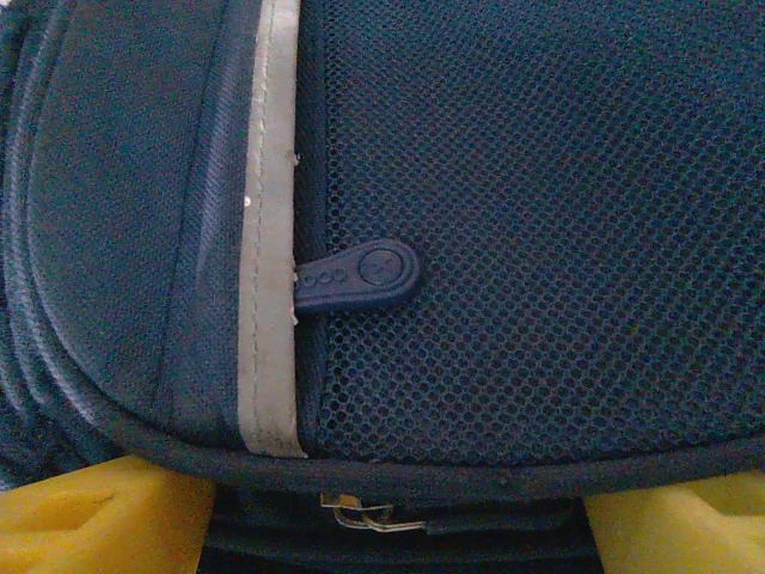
In the left-right direction, the bag at (548,162) is displaced from the claw by 1.1 inches to the right.
The approach depth from the fingertips to the bag at (548,162) is about 0.8 inches.
Seen from the hand camera, aiming at the bag at (548,162) calls for a shift up.
